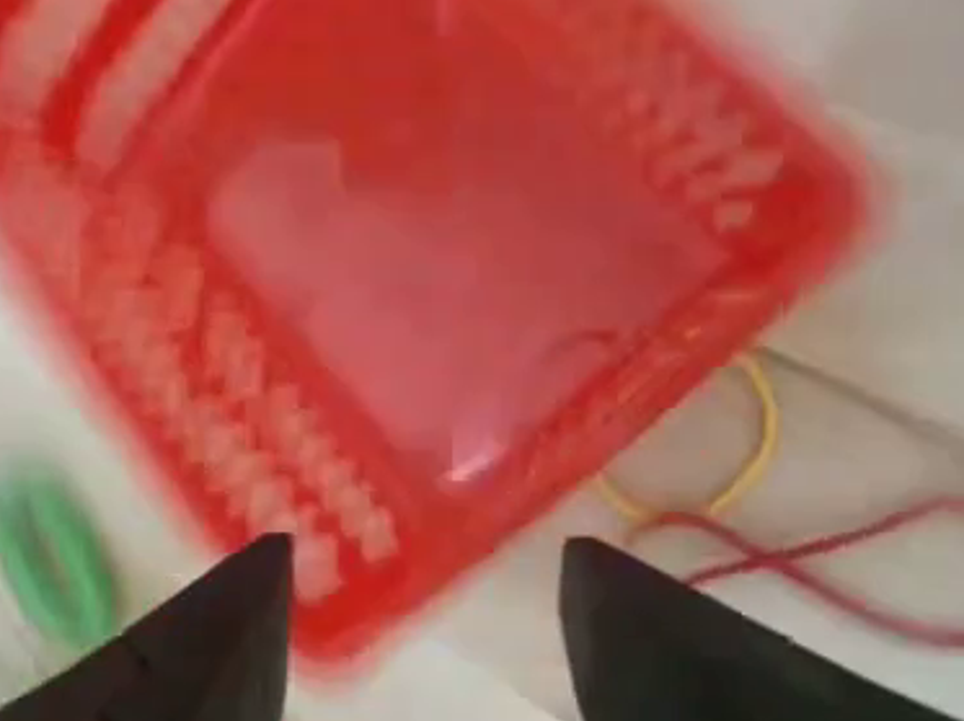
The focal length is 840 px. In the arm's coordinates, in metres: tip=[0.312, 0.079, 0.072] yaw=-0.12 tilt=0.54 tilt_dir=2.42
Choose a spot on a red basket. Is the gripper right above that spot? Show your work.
Red basket: at (401, 202)
Going straight down, the gripper lands at: (579, 485)
Gap right in the image ≈ -0.042 m
Gap up in the image ≈ 0.063 m
Image right, in the arm's axes = (cos(yaw), sin(yaw)) = (cos(-0.12), sin(-0.12)) = (0.993, -0.120)
Image up, in the arm's axes = (-sin(yaw), cos(yaw)) = (0.120, 0.993)
Move = gap right · image right + gap up · image up = -0.042 · (0.993, -0.120) + 0.063 · (0.120, 0.993) = (-0.034, 0.068) m
Goal = tip + move = (0.312, 0.079) + (-0.034, 0.068) = (0.278, 0.147) m
Length of the move = √((-0.034)² + 0.068²) = 0.076 m
Lined up (within 0.02 m)? 0.076 ≥ 0.02, so no
